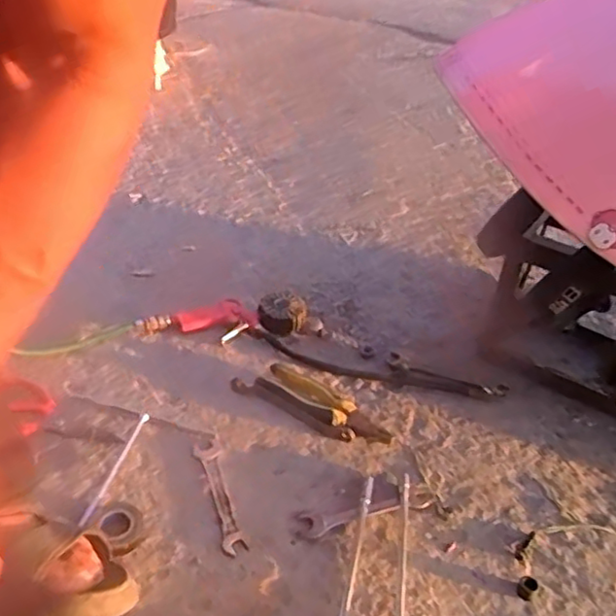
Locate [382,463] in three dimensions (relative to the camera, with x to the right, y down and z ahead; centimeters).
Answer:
(9.2, 19.2, 80.0)

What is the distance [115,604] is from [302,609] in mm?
205

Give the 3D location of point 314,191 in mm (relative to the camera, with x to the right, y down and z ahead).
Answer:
(14, -263, 1468)

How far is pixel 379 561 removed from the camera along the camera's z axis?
0.680 meters

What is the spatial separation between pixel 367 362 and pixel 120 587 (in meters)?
0.536

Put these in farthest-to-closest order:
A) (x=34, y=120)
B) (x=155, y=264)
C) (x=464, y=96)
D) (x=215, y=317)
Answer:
(x=155, y=264) → (x=215, y=317) → (x=464, y=96) → (x=34, y=120)

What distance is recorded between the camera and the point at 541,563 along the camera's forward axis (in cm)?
70.4

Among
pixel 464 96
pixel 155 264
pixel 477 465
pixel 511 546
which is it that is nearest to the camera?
pixel 464 96

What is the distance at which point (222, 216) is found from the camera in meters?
1.317

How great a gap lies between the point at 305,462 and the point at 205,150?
3.288 feet

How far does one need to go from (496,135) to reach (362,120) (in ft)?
4.721

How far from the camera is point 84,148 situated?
1.073ft

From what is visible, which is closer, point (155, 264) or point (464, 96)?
point (464, 96)

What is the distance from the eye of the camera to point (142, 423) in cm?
80.1

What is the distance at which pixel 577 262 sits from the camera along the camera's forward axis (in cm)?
83.3

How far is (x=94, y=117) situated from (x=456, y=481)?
62.7 centimetres

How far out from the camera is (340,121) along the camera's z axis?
1.925 metres

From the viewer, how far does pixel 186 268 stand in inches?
44.89

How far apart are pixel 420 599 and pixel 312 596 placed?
0.358ft

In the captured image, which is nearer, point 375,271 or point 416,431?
point 416,431

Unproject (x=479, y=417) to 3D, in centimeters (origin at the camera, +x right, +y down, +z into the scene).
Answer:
(23.3, 14.8, 87.9)

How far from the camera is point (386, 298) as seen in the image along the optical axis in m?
1.125

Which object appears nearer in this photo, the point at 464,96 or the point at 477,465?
the point at 464,96
